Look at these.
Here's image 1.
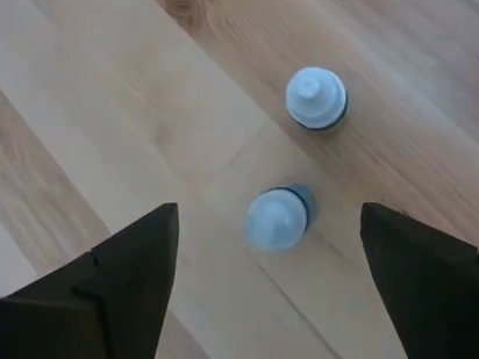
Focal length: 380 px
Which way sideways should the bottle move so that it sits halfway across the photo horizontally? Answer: Left.
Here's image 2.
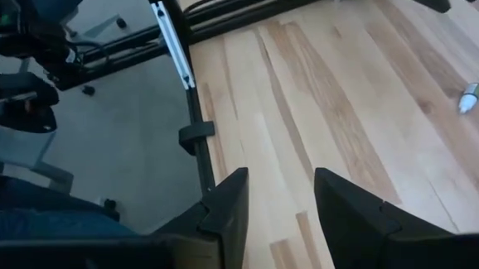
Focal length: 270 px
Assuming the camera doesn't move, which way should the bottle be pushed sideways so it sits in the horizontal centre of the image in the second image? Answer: Left.
